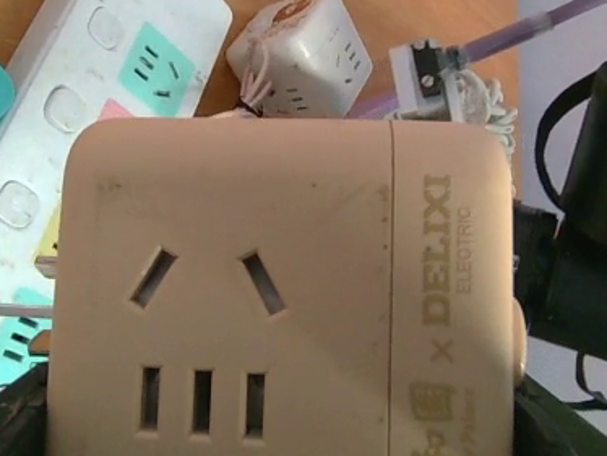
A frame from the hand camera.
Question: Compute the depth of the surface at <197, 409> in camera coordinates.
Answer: Maybe 7.8cm.

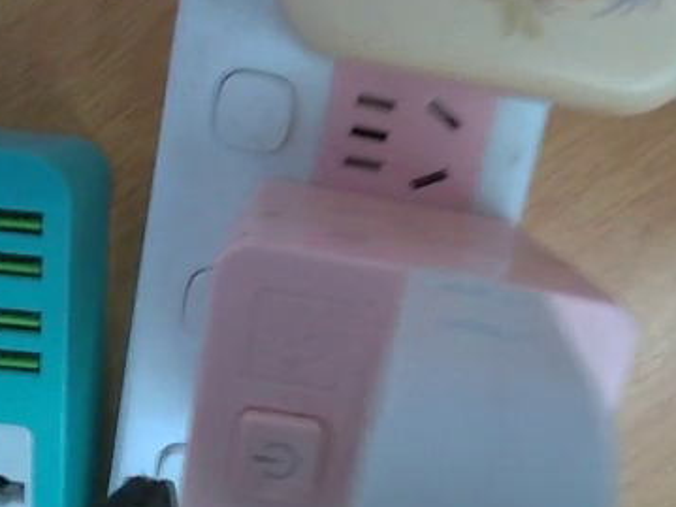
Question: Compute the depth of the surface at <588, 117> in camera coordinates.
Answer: Maybe 18.2cm.

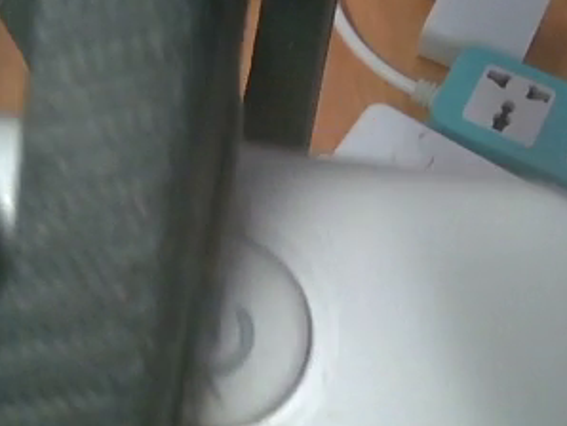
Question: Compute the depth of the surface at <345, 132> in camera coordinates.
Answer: Maybe 36.9cm.

